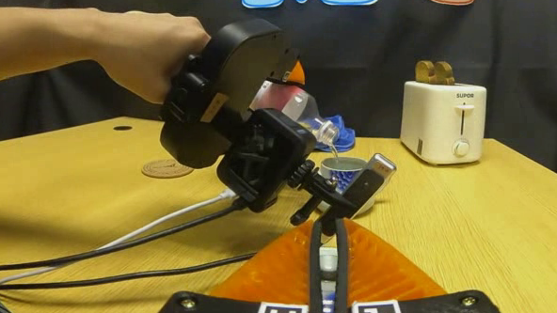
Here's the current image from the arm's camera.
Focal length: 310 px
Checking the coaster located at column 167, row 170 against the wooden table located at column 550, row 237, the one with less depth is the wooden table.
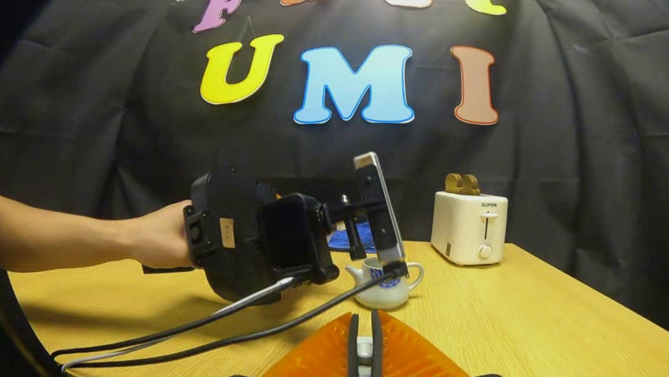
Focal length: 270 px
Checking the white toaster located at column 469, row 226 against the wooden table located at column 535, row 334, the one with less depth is the wooden table.
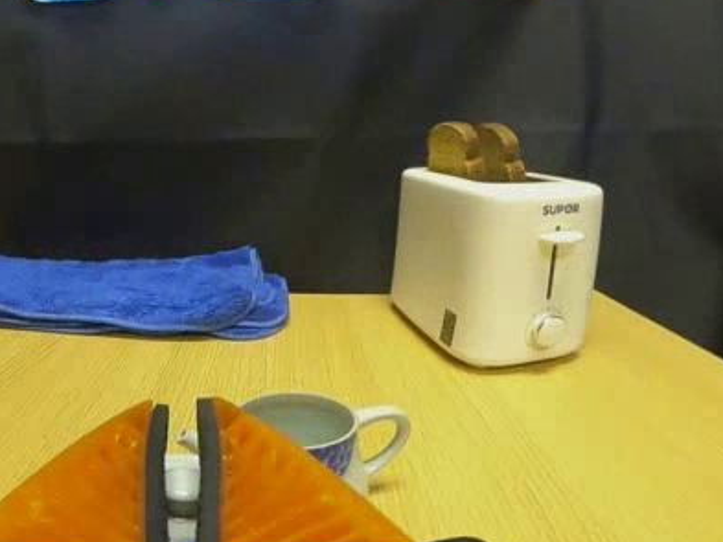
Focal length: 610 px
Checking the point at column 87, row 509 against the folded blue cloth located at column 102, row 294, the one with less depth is the point at column 87, row 509.
